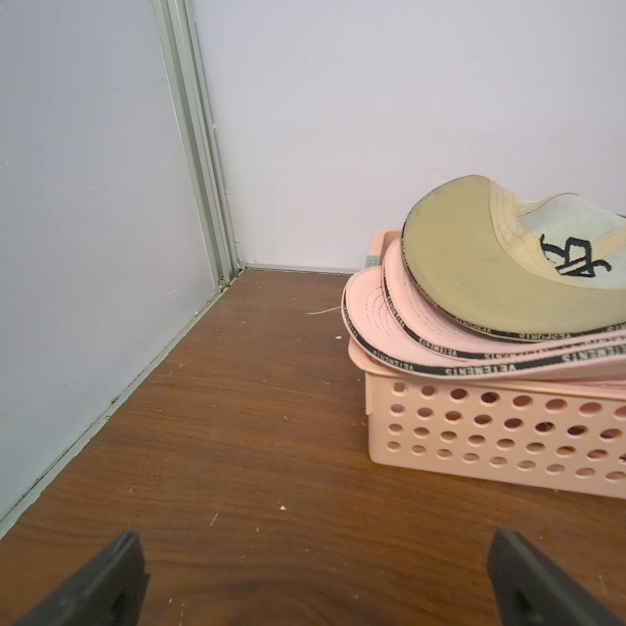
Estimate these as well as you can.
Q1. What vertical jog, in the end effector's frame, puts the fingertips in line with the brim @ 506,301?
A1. 0.017 m up

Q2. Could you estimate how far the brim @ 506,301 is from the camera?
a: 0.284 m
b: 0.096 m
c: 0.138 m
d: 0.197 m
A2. d

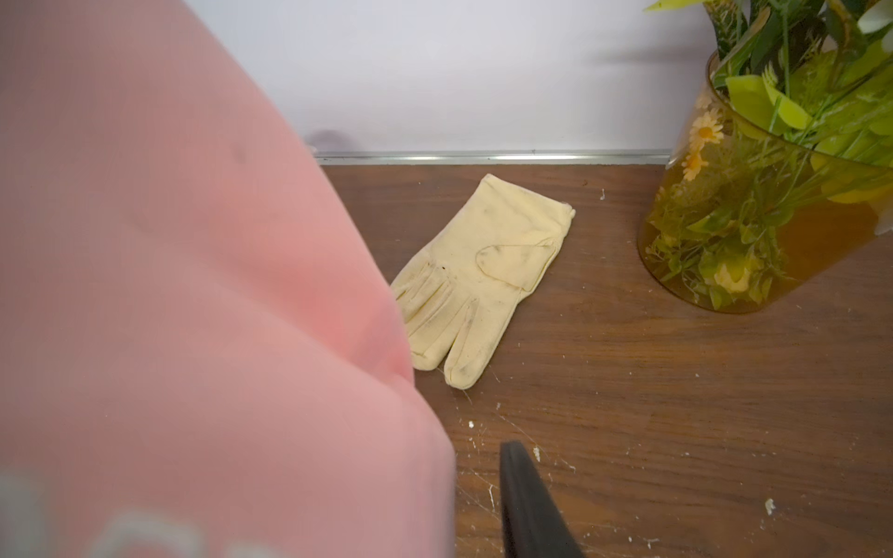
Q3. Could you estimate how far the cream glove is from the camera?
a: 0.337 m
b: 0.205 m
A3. a

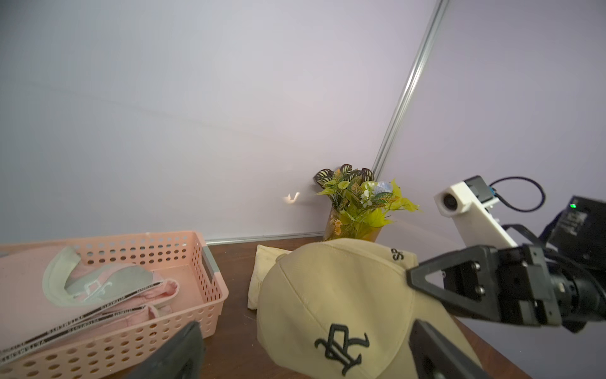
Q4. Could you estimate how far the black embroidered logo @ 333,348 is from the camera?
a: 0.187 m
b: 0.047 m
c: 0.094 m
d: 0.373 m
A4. a

